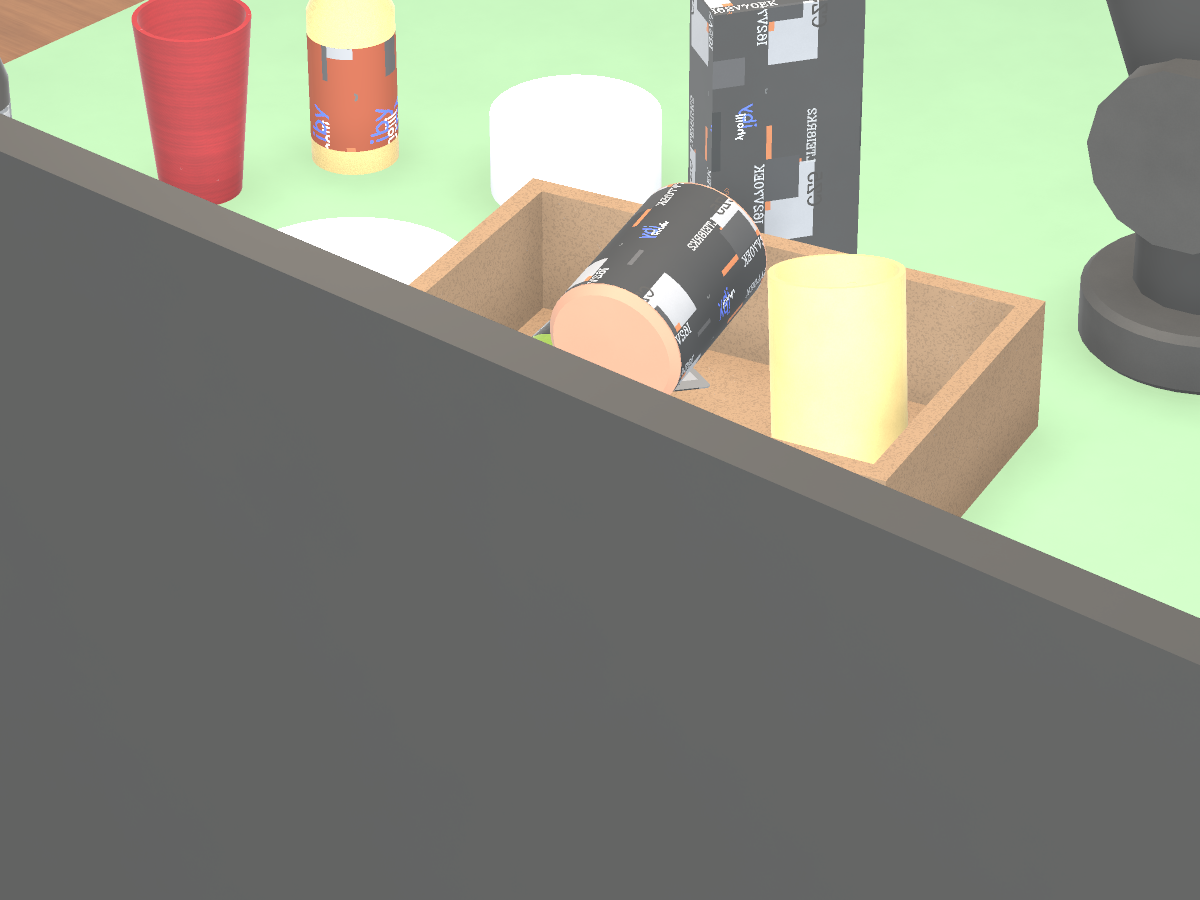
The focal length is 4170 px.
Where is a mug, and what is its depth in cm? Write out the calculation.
Location: (838, 353)
Edges: (770, 360), (906, 357)
Apparent size = sqrt((906 - 770)^2 + (360 - 357)^2) = 136 px
Actual size ≈ 6.8 cm
Depth = focal length * actual size / apparent size = 4170 * 6.8 / 136 = 208.5 cm
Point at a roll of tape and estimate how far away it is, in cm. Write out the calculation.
Location: (577, 137)
Edges: (490, 141), (661, 138)
Apparent size = sqrt((661 - 490)^2 + (141 - 138)^2) = 171 px
Actual size ≈ 9.8 cm
Depth = focal length * actual size / apparent size = 4170 * 9.8 / 171 = 239.0 cm
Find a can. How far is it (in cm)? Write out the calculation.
Location: (663, 286)
Edges: (608, 244), (718, 335)
Apparent size = sqrt((718 - 608)^2 + (335 - 244)^2) = 143 px
Actual size ≈ 7.3 cm
Depth = focal length * actual size / apparent size = 4170 * 7.3 / 143 = 212.9 cm
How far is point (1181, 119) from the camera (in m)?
2.145
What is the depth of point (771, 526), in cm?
125.3
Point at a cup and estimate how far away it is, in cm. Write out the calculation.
Location: (196, 91)
Edges: (145, 102), (246, 102)
Apparent size = 246 - 145 = 101 px
Actual size ≈ 5.7 cm
Depth = focal length * actual size / apparent size = 4170 * 5.7 / 101 = 235.3 cm
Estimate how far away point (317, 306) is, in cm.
135.3
